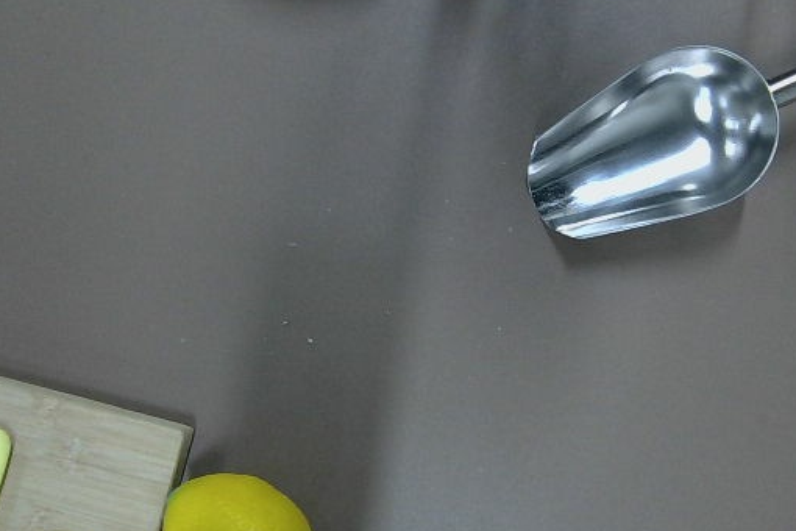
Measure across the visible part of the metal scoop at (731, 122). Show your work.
Real span ≈ 8.6 cm
Edge pixels: (706, 47), (752, 185)
Apparent span = √((752 - 706)² + (185 - 47)²) = 145 px
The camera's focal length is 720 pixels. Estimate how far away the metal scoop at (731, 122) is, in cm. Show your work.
Depth = focal length · real span / apparent span = 720 · 8.6 / 145 = 42.7 cm
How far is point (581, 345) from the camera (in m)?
0.45
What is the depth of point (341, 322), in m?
0.45
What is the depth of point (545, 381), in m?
0.45
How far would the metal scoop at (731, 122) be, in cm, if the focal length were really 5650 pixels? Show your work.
Depth = focal length · real span / apparent span = 5650 · 8.6 / 145 = 335.1 cm
